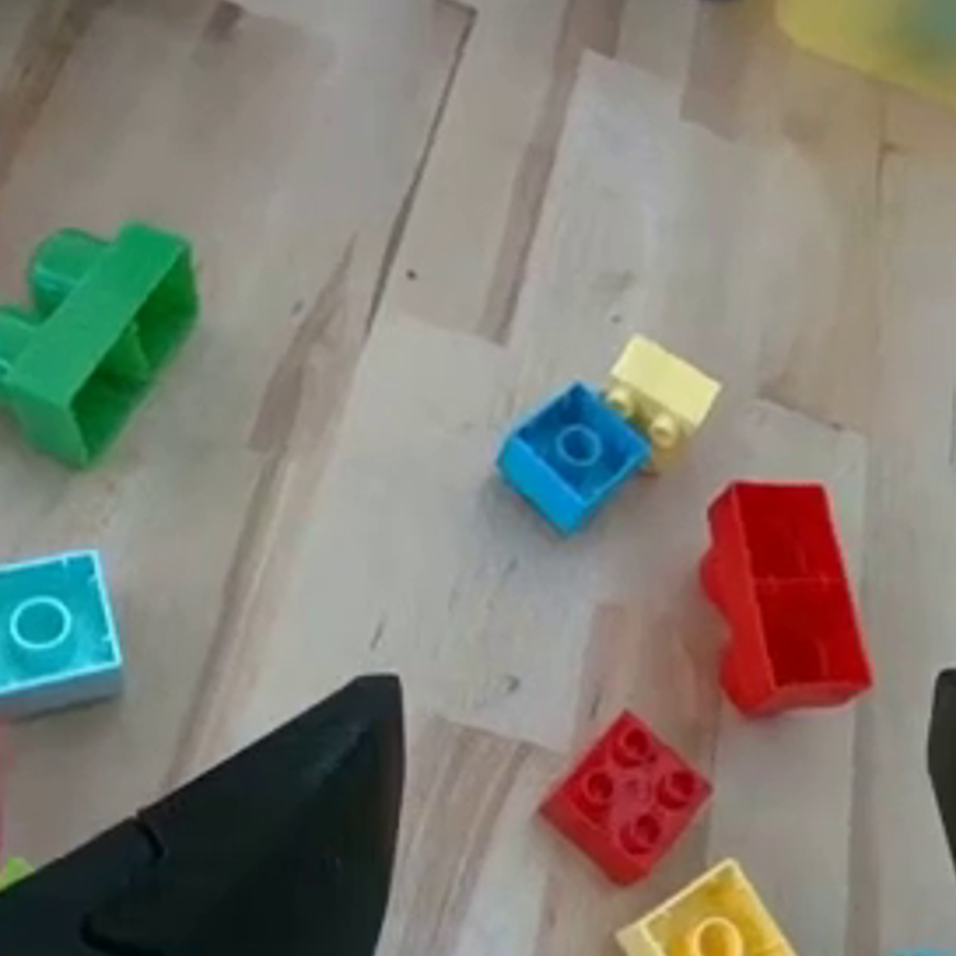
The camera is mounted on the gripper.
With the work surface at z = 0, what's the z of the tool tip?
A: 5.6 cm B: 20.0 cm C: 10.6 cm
B
